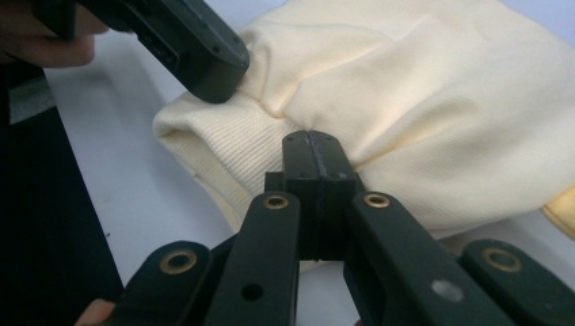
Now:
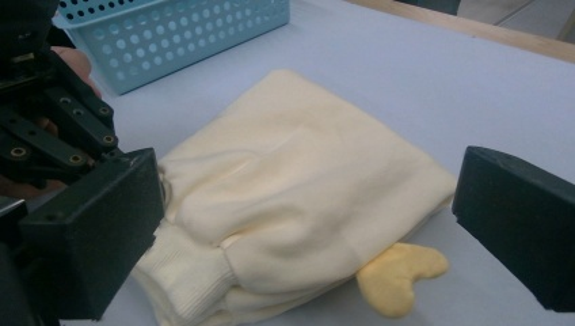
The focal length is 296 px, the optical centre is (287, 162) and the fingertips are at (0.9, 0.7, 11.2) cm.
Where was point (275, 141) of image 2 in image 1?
[402, 27]
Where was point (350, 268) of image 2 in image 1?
[539, 198]
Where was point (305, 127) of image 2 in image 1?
[435, 17]
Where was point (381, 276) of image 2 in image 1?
out of view
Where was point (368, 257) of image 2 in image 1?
[559, 186]
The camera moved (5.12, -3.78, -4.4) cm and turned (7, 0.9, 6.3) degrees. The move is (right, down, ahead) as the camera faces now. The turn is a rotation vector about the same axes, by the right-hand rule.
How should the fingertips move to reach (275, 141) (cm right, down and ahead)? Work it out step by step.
Same point in image 1: (402, 27)
Lens distortion: small
Corrected for the turn = (402, 27) rotated by (-7, -0.9, -6.3) degrees = (379, 58)
Shift in x = 379 - 275 = 104 px
Pixels from centre = 379 - 287 = 92 px
Depth = (focal length * move right - pixels from centre * move ahead) / shift = (296 * 5.12 - 92 * (-4.4)) / 104 = (1515.52 - (-404.8)) / 104 = 1920.32 / 104 = 18.5 cm
Right of the camera = (x - centre x) * depth / focal length = (275 - 287) * 18.5 / 296 = -0.8 cm
Down from the camera = (y - centre y) * depth / focal length = (141 - 162) * 18.5 / 296 = -1.3 cm
Offset = (right, down, depth) - fingertips = (-0.8, -1.3, 18.5) - (0.9, 0.7, 11.2) = (-1.7, -2.0, 7.3) cm
Would the fingertips close on that exact spot? no
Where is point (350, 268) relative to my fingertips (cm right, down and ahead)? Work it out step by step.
Same point in image 1: (539, 198)
Lens distortion: small
Corrected for the turn = (539, 198) rotated by (-7, -0.9, -6.3) degrees = (540, 207)
Shift in x = 540 - 350 = 190 px
Pixels from centre = 540 - 287 = 253 px
Depth = (focal length * move right - pixels from centre * move ahead) / shift = (296 * 5.12 - 253 * (-4.4)) / 190 = (1515.52 - (-1113.2)) / 190 = 2628.72 / 190 = 13.8 cm
Right of the camera = (x - centre x) * depth / focal length = (350 - 287) * 13.8 / 296 = 2.9 cm
Down from the camera = (y - centre y) * depth / focal length = (268 - 162) * 13.8 / 296 = 4.9 cm
Offset = (right, down, depth) - fingertips = (2.9, 4.9, 13.8) - (0.9, 0.7, 11.2) = (2.0, 4.2, 2.6) cm
Would the fingertips close on that exact spot? no
